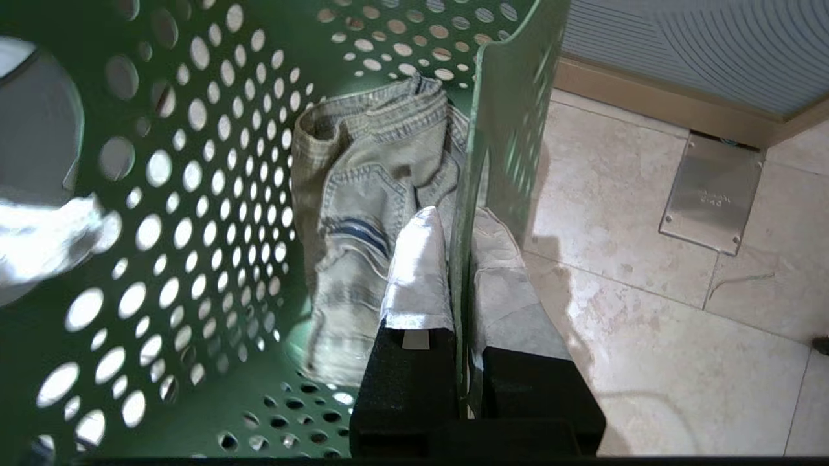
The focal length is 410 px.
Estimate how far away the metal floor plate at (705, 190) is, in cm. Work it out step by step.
True size ≈ 11.5 cm
Endpoints: (674, 181), (751, 205)
Size in the image = √((751 - 674)² + (205 - 181)²) = 81 px
Distance = focal length · true size / size in the image = 410 · 11.5 / 81 = 58.2 cm
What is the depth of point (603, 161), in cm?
65.4
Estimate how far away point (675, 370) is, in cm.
58.7
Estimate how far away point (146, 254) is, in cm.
21.6
